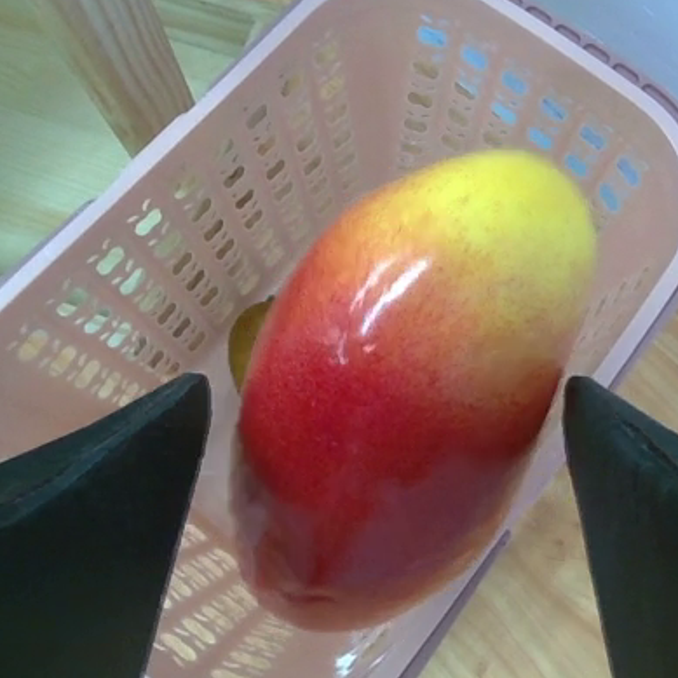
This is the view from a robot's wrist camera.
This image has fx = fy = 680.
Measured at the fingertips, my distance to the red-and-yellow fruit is 2.3 cm.
